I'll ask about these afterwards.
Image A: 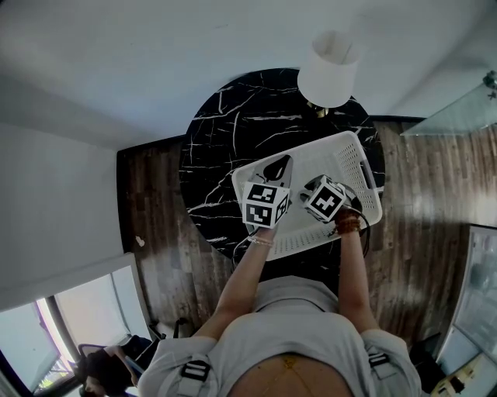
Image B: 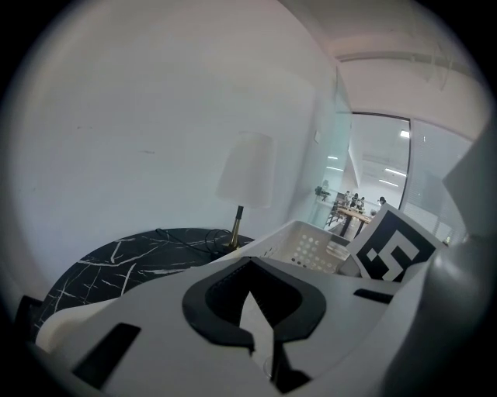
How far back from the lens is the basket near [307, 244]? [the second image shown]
235 mm

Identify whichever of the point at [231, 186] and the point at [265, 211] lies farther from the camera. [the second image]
The point at [265, 211]

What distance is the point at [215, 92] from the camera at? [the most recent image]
364 mm

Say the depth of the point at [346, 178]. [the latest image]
2950 mm

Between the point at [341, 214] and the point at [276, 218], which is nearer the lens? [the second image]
The point at [276, 218]

